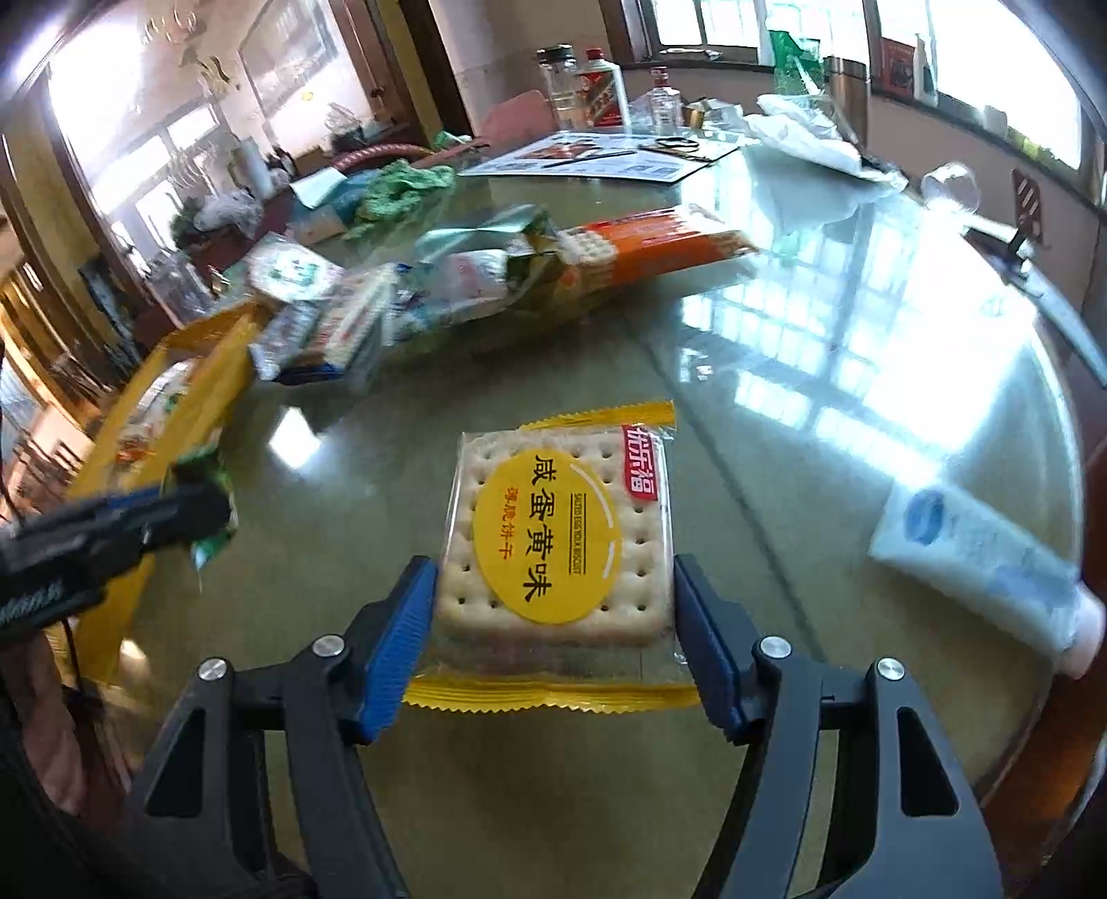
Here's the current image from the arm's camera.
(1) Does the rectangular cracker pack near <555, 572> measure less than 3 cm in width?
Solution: No.
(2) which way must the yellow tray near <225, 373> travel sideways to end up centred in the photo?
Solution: right
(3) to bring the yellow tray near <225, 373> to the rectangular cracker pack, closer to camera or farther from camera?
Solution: closer
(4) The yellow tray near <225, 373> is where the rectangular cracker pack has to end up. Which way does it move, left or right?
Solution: left
